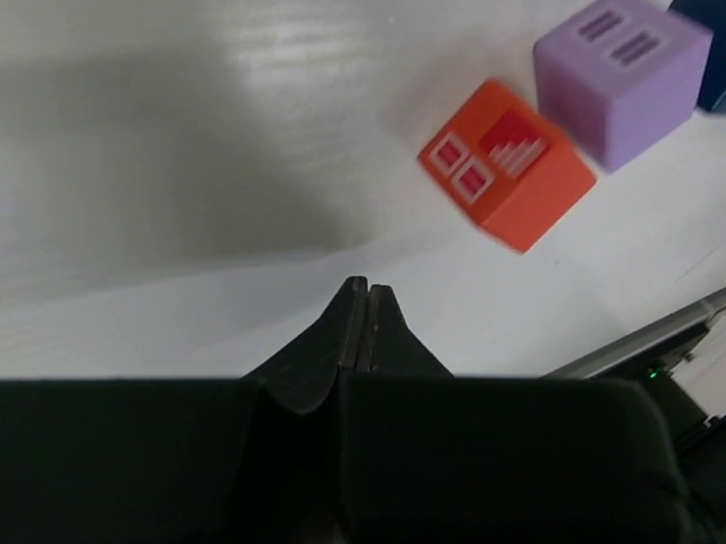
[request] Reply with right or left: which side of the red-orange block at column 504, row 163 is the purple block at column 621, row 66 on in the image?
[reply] Right
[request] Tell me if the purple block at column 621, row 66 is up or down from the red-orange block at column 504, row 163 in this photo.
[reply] Up
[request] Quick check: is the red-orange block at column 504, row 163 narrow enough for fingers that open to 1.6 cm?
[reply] No
